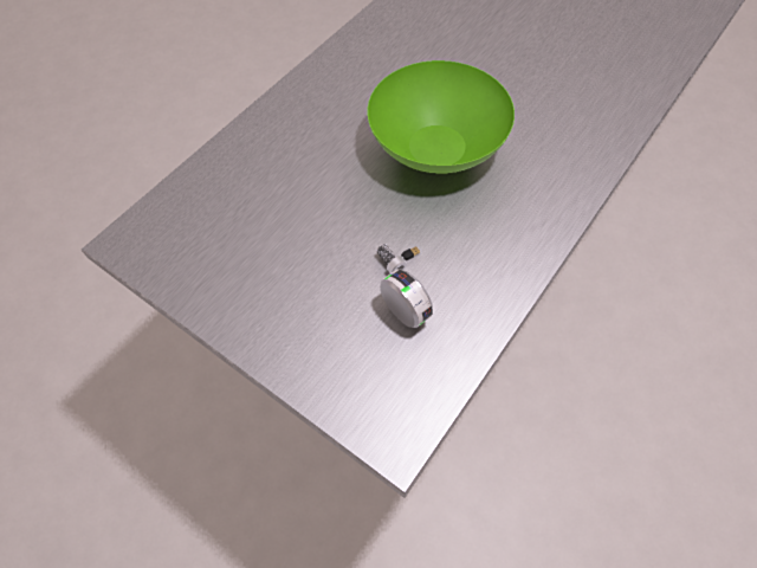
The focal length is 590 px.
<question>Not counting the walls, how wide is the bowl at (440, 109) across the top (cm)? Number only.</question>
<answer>24.2</answer>
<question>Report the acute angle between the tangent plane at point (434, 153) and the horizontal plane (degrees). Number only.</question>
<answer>0</answer>
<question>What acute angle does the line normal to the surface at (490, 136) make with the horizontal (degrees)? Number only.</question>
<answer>45</answer>
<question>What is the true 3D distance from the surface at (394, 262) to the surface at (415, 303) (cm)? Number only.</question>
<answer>11.0</answer>
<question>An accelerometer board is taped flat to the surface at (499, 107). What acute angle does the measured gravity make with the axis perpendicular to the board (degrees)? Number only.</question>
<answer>59</answer>
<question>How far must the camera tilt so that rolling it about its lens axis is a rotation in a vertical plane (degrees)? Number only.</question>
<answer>60</answer>
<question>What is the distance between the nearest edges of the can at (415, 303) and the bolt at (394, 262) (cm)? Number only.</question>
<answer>2.2</answer>
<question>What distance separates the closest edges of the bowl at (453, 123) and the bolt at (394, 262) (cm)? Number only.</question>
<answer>13.4</answer>
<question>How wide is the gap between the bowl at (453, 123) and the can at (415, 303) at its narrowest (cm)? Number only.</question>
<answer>18.5</answer>
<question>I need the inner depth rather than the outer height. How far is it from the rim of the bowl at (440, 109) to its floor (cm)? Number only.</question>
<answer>8.4</answer>
